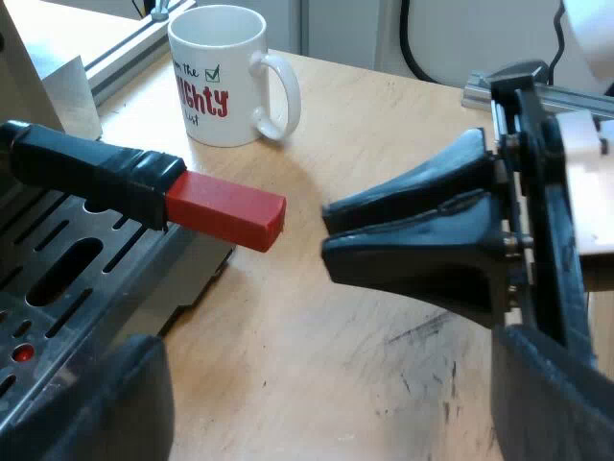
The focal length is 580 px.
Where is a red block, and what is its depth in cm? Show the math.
Pixel: (225, 208)
Edge pixels: (166, 193), (283, 227)
Span in the image = √((283 − 166)² + (227 − 193)²) = 122 px
Actual span ≈ 4.9 cm
Distance = focal length × actual span / span in the image = 580 × 4.9 / 122 = 23.3 cm
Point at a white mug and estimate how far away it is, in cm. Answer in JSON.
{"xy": [221, 77], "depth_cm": 47.3}
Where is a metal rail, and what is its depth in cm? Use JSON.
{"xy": [566, 96], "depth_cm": 56.7}
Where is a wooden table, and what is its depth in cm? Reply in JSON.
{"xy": [317, 365], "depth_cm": 36.0}
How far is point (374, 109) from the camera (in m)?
0.575
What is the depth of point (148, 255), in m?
0.346
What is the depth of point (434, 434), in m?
0.329
